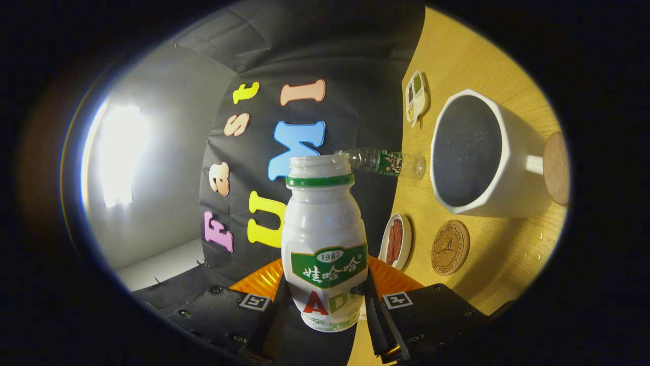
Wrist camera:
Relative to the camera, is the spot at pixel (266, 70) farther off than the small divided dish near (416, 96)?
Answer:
yep
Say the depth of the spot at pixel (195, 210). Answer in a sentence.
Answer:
The picture puts the spot at pixel (195, 210) at a depth of 106.3 centimetres.
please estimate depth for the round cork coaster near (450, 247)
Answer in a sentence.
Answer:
The estimated depth of the round cork coaster near (450, 247) from the camera is 15.5 centimetres.
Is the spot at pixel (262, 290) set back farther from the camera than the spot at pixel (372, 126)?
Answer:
nope
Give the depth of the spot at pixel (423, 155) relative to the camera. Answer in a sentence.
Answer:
The camera is separated from the spot at pixel (423, 155) by 30.9 centimetres.
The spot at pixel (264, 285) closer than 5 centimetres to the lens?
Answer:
nope
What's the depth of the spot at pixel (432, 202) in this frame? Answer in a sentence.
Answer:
The camera is separated from the spot at pixel (432, 202) by 24.5 centimetres.
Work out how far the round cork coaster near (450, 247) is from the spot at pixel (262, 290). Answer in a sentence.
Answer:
Going straight from the round cork coaster near (450, 247) to the spot at pixel (262, 290) covers 20.5 centimetres.
